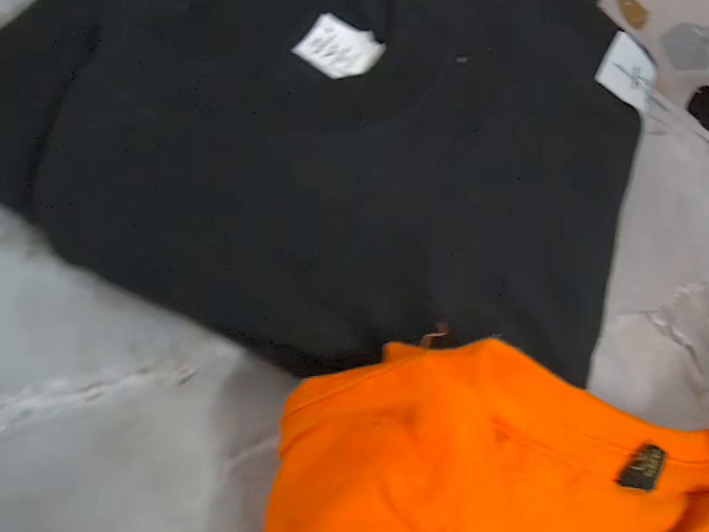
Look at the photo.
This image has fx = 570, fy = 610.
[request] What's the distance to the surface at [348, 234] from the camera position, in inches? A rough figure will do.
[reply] ~8 inches
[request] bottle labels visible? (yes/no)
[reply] no
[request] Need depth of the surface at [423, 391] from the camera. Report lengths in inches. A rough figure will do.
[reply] ~6 inches
